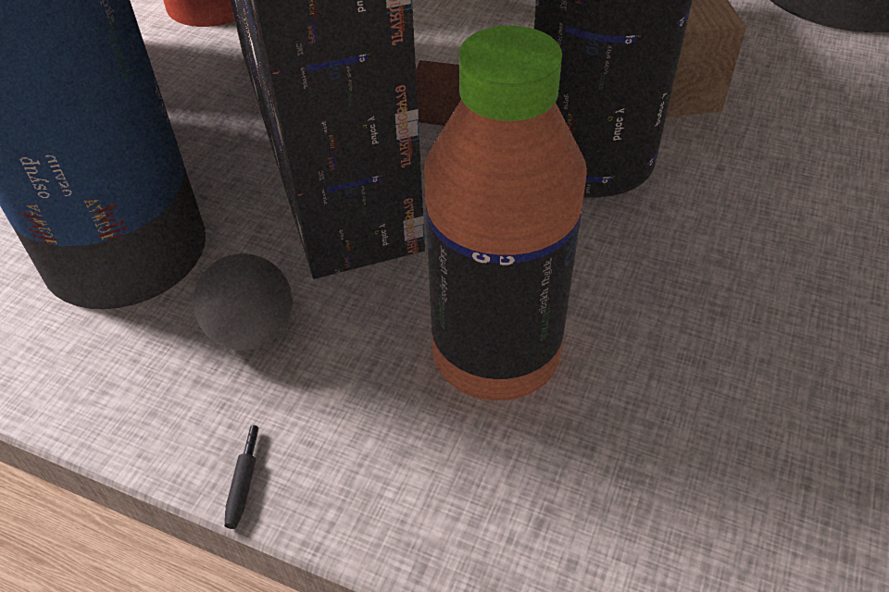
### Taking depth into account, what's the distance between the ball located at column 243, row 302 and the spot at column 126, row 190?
The straight-line distance between the ball located at column 243, row 302 and the spot at column 126, row 190 is 2.6 inches.

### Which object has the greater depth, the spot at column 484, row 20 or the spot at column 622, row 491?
Of the spot at column 484, row 20 and the spot at column 622, row 491, the camera is farther from the spot at column 484, row 20.

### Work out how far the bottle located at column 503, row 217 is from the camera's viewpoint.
The bottle located at column 503, row 217 is at a depth of 10.1 inches.

